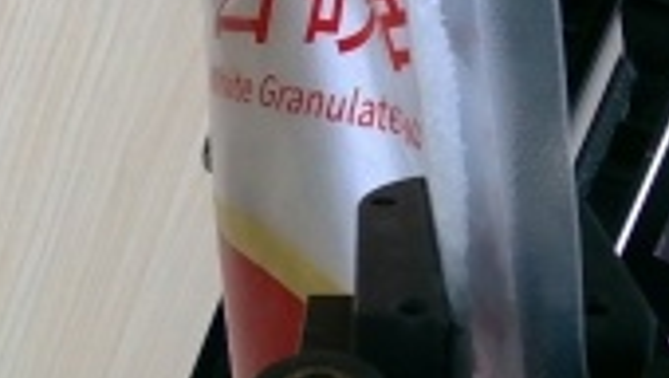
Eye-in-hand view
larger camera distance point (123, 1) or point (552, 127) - Point (123, 1).
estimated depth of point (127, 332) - 542 mm.
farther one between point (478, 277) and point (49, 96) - Point (49, 96).
